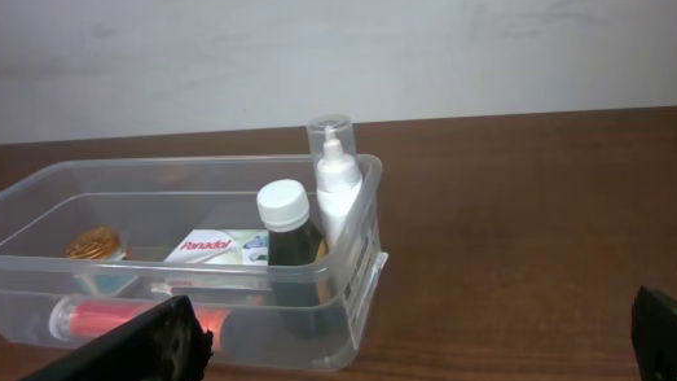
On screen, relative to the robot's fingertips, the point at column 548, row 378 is lower.
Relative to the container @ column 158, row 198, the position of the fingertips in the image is lower.
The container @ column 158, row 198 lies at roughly 40.5 cm from the camera.
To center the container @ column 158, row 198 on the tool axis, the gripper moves 23.4 cm left and 12.8 cm down.
